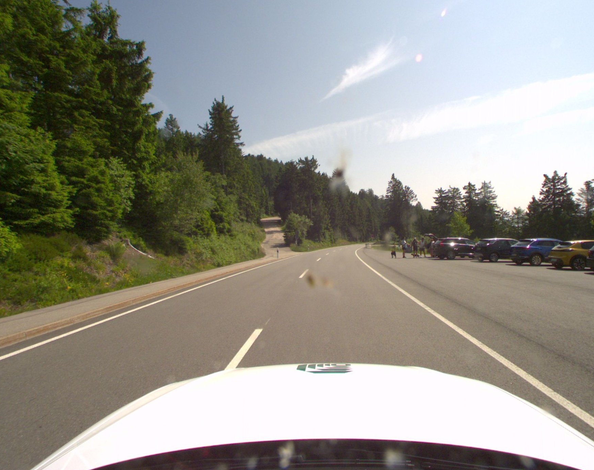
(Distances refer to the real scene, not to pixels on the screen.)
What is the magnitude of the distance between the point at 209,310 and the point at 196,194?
14.8 m

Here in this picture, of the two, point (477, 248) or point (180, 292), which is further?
point (477, 248)

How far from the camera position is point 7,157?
1159 cm

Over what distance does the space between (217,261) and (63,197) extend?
35.7ft

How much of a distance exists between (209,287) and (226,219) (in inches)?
853

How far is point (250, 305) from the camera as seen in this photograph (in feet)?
26.5

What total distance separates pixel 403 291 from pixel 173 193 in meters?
16.9

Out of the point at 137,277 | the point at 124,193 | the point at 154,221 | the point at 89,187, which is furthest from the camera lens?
the point at 154,221

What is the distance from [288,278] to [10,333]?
909 centimetres

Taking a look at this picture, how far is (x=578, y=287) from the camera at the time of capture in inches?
355

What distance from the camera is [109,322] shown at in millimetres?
6883

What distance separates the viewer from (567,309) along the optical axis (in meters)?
6.40

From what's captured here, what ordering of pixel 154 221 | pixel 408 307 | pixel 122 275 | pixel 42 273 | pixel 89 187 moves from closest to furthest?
pixel 408 307 → pixel 42 273 → pixel 122 275 → pixel 89 187 → pixel 154 221

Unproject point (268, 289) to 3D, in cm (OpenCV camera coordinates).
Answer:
(-87, 172, 1066)

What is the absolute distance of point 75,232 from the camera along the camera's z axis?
14210mm

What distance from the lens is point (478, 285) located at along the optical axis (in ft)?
33.3

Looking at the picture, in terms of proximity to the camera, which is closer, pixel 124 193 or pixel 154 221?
pixel 124 193

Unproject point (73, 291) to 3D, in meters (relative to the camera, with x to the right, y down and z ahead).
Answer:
(-6.70, 1.69, 10.49)

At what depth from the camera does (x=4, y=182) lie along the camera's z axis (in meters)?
11.6

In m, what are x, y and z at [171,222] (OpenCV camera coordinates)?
(-7.40, -0.73, 20.37)

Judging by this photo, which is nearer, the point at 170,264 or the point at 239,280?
the point at 239,280

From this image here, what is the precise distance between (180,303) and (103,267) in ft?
19.9

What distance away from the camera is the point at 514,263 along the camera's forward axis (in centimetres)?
1922
